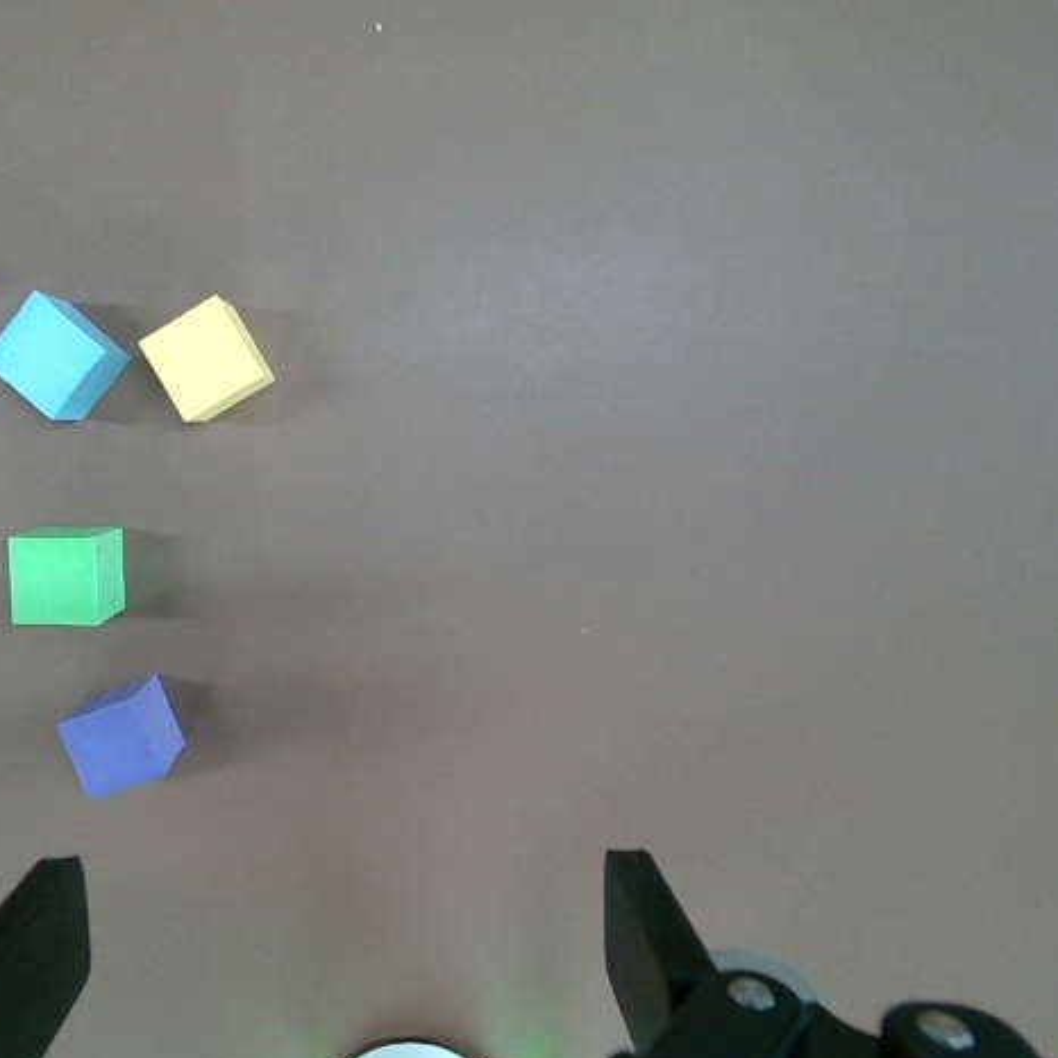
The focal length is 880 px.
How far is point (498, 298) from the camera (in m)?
0.627
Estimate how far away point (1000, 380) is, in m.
0.634
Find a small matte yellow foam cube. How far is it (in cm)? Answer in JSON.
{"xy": [205, 357], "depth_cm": 57.3}
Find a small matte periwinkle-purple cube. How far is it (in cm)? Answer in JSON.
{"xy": [119, 736], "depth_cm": 61.3}
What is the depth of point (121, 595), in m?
0.650
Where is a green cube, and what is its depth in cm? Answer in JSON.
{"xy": [69, 580], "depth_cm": 59.7}
